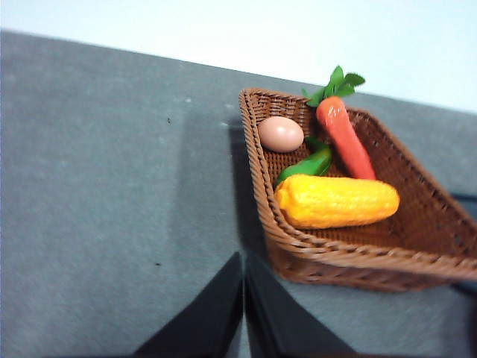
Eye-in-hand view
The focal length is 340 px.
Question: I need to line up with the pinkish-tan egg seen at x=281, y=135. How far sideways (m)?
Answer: right 0.044

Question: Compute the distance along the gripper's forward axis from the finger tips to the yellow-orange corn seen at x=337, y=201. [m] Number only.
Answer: 0.163

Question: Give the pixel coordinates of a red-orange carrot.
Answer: x=344, y=138

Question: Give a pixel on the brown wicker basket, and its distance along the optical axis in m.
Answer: x=257, y=175, 0.276 metres

